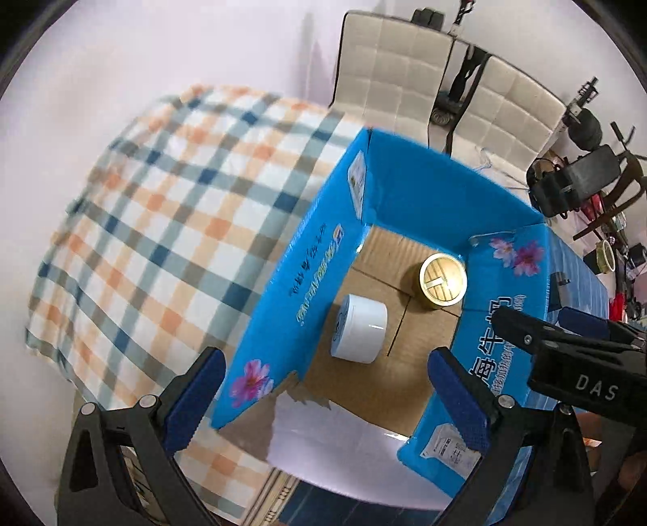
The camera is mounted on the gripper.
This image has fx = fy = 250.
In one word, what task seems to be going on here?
Packing

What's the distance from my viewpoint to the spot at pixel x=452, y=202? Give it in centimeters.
25.5

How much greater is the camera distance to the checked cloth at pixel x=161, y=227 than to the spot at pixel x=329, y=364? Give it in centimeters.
5.1

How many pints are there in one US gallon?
Eight pints

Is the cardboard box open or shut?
The cardboard box is open.

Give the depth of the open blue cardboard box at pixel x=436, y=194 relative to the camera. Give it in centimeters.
25.8

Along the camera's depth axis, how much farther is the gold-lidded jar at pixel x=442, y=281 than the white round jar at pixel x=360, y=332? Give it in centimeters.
4.4

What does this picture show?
A wide-angle view shows black grippers around an open blue cardboard box holding a white round item and a gold-topped one, with a checked cloth to the left and pale chairs behind.

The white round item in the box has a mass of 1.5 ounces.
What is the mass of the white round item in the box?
1.5 ounces

